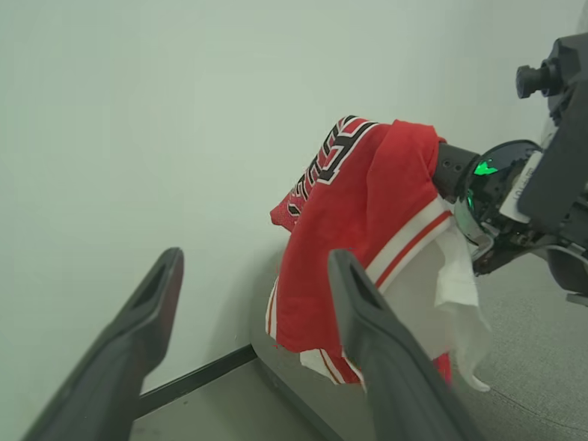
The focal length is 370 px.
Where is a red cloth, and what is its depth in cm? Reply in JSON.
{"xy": [361, 192], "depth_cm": 23.6}
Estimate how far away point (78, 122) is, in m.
0.42
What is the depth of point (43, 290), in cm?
47.7
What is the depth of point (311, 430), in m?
0.65
